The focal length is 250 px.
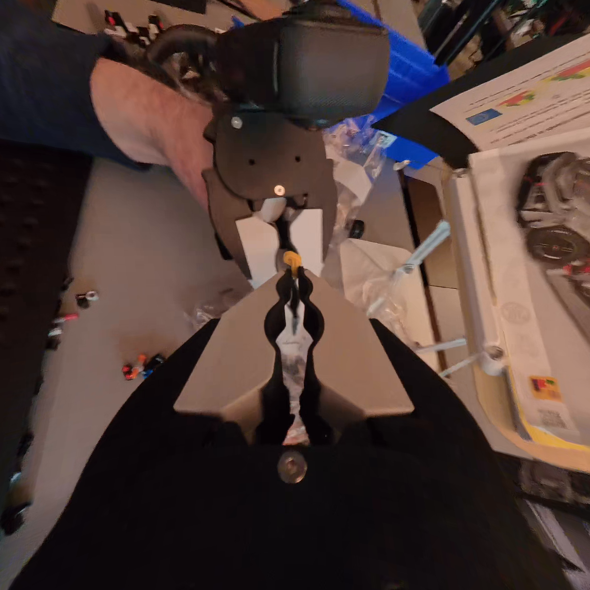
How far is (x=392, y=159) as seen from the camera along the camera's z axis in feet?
1.751

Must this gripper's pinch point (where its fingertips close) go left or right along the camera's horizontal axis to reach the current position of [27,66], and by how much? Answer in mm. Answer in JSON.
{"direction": "left", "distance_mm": 208}

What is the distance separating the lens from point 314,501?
45mm

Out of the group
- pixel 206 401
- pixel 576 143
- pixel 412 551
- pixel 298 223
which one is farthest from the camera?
pixel 576 143

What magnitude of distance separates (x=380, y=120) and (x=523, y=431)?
459 millimetres

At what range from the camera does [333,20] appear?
7.1cm

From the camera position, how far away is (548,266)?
210mm

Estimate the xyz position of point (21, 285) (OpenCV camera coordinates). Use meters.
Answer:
(-0.241, -0.009, 0.218)

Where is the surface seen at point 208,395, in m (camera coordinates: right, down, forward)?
(-0.023, 0.027, 0.067)

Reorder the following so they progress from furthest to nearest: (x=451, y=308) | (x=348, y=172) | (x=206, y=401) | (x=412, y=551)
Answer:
1. (x=451, y=308)
2. (x=348, y=172)
3. (x=206, y=401)
4. (x=412, y=551)

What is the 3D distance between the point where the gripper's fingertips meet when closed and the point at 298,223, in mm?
43

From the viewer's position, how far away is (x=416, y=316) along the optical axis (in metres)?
0.419

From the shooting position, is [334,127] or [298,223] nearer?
[298,223]

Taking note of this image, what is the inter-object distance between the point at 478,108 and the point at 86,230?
0.497 metres

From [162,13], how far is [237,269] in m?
0.449

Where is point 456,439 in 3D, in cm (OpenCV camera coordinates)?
(3.8, 3.4, 5.8)

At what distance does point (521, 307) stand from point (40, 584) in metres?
0.291

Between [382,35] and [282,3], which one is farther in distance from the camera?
[282,3]

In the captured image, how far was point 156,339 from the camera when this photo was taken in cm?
26.7

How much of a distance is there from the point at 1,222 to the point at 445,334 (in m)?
0.591

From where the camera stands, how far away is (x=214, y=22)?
0.436 meters

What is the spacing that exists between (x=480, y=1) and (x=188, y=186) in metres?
1.044

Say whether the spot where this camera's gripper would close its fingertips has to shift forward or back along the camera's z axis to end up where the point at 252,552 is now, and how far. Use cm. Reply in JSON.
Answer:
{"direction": "back", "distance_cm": 11.3}

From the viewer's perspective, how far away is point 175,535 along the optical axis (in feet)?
0.134

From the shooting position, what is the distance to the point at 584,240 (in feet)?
0.670

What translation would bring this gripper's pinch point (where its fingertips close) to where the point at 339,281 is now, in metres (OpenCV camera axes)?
(0.067, -0.005, 0.228)

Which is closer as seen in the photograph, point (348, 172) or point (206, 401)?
point (206, 401)
